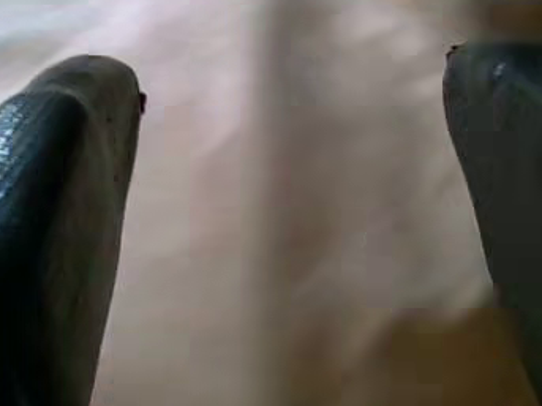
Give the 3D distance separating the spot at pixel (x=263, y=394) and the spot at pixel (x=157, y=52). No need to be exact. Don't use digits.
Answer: Thirteen centimetres
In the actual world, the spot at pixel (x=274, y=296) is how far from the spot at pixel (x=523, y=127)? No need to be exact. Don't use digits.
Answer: Nine centimetres
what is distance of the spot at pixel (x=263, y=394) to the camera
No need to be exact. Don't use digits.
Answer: Fourteen centimetres
